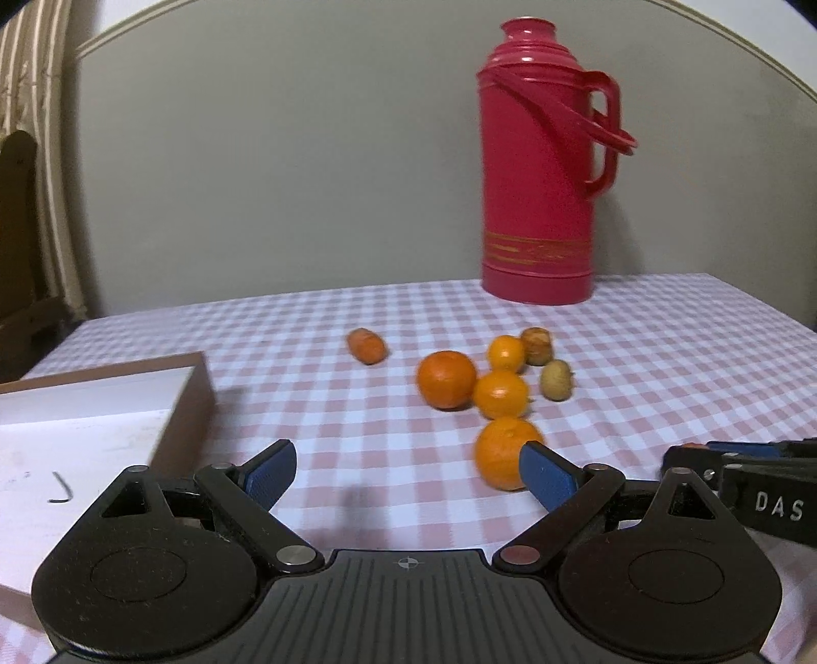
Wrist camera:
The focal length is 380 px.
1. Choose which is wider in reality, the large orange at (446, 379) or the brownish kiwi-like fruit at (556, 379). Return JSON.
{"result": "large orange"}
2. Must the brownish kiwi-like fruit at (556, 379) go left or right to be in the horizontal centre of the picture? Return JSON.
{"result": "left"}
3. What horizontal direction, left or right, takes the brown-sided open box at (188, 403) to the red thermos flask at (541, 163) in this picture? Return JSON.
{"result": "right"}
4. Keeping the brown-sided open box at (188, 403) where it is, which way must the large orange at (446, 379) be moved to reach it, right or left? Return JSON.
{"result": "left"}
